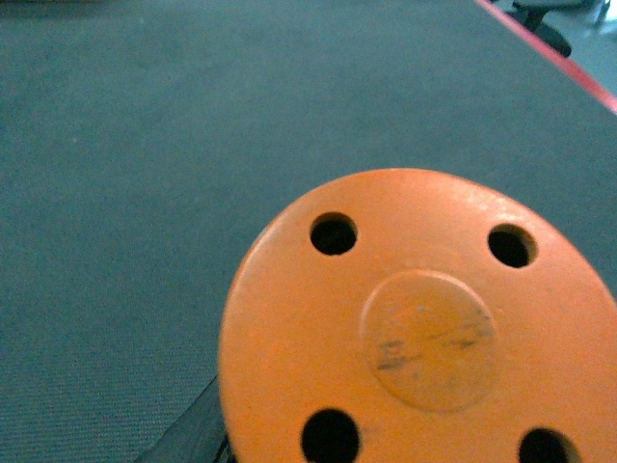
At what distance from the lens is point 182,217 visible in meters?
0.334

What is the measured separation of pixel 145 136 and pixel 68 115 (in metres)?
0.121

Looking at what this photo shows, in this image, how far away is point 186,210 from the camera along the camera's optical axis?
34.0 centimetres

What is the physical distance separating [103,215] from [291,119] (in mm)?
233

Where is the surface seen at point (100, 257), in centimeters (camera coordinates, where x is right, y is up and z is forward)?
(-16.8, -1.3, 30.1)

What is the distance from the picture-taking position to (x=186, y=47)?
628mm

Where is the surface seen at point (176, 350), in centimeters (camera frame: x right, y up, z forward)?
(-8.8, -7.0, 24.5)

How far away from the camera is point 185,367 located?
0.237m

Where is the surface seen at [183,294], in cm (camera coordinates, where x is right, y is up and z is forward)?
(-9.4, -3.9, 27.5)

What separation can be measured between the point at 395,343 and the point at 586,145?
468 mm

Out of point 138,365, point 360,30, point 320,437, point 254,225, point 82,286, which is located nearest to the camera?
point 320,437

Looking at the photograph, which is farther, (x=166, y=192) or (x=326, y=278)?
(x=166, y=192)

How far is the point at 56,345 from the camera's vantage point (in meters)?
0.247

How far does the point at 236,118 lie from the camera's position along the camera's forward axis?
0.460 metres

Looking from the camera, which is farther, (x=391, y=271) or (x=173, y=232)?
(x=173, y=232)

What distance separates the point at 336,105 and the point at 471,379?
0.462 metres

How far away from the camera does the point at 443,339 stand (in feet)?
0.213

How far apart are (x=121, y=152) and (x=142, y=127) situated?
53mm

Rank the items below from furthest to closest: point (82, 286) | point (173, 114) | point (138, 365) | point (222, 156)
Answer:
point (173, 114) > point (222, 156) > point (82, 286) > point (138, 365)

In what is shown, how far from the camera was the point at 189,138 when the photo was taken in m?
0.429

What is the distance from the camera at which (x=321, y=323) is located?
0.217 ft

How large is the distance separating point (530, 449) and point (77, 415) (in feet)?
0.788
